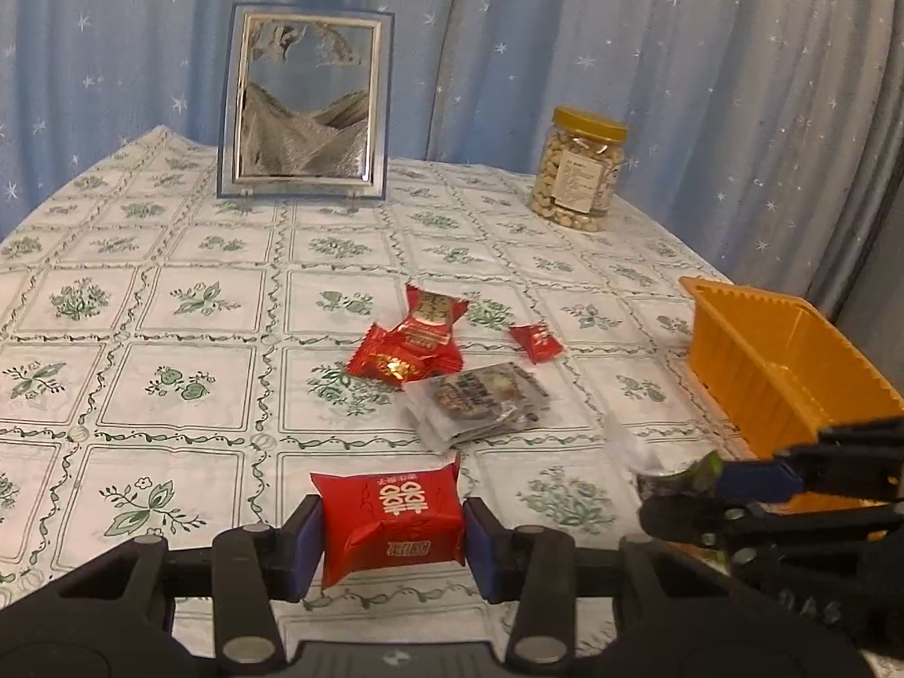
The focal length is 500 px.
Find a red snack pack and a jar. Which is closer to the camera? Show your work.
Red snack pack: pixel (391, 519), depth: about 13.7 cm
Jar: pixel (580, 161), depth: about 50.4 cm
Depths: 13.7 < 50.4
Closer: red snack pack
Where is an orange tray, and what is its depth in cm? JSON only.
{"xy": [788, 363], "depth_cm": 38.5}
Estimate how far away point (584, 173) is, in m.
0.510
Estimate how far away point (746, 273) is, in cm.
107.0
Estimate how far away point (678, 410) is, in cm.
31.0
